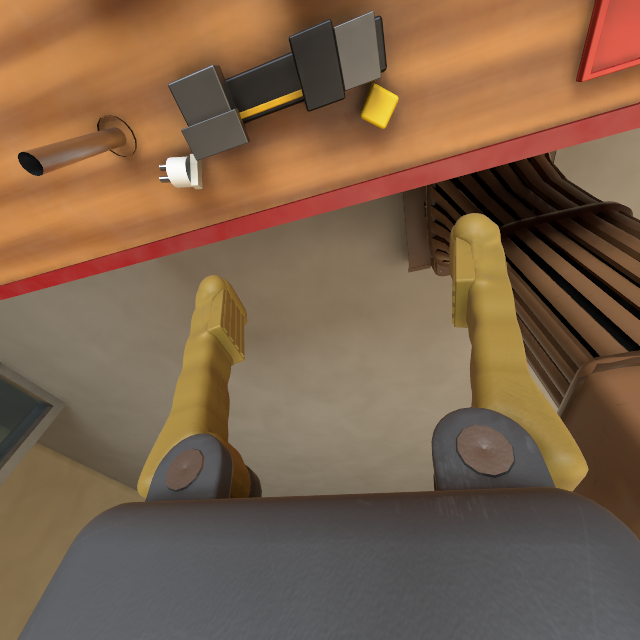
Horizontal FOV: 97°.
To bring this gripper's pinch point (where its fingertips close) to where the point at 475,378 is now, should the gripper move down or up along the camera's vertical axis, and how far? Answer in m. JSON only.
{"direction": "down", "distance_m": 0.037}

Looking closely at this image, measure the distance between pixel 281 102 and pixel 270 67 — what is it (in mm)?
25

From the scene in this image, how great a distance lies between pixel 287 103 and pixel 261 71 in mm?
30

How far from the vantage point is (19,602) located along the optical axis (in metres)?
2.510

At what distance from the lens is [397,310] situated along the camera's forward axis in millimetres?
1478

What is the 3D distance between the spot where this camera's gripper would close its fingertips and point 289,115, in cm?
22.2

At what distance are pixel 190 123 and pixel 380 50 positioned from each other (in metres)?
0.172

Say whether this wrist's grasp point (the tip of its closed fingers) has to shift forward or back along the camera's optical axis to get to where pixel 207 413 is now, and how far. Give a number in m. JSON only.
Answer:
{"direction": "back", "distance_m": 0.050}

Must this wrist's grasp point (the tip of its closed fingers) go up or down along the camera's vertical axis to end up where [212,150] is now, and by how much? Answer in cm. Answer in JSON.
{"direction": "up", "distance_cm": 13.5}

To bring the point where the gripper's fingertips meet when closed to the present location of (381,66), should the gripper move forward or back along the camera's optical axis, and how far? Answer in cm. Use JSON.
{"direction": "forward", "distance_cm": 10.0}

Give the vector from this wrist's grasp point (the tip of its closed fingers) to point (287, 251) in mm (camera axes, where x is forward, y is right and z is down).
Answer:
(1141, -155, -289)

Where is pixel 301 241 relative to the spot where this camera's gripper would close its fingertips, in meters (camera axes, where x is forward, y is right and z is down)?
(1.105, -0.089, -0.325)

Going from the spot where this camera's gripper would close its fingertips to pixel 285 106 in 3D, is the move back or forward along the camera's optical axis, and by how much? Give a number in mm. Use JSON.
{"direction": "forward", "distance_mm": 121}

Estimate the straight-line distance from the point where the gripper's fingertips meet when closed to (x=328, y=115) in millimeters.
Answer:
217

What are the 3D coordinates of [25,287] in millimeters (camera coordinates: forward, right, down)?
(417, -439, -48)

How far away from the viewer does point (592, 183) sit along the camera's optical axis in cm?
103.4

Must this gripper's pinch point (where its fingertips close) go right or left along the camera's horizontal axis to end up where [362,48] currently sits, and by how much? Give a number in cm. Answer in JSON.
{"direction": "right", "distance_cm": 2.5}

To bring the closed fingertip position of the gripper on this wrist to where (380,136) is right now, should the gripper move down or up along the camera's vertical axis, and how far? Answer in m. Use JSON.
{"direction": "up", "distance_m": 0.158}

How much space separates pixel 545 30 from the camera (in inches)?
8.79

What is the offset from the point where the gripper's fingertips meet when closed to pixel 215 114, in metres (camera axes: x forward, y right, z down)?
(0.113, -0.099, -0.158)
